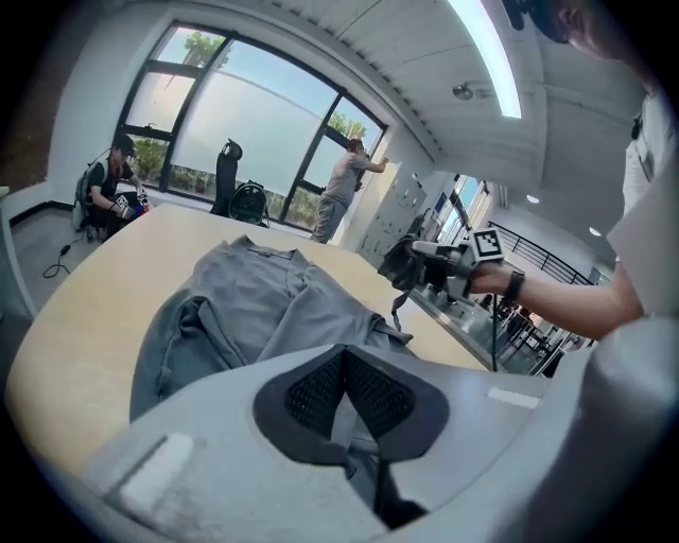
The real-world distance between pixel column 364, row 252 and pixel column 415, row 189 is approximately 1.2 m.
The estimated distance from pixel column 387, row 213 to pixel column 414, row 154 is 1.3 m.
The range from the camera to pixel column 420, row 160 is 2.4 m.
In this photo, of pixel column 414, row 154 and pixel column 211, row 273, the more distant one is pixel column 414, row 154.
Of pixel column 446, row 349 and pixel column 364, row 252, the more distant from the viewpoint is pixel column 364, row 252.
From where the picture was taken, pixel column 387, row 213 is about 2.1 m away.
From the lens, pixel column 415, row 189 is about 2.1 m away.
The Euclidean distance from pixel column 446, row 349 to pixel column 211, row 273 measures 0.7 m.
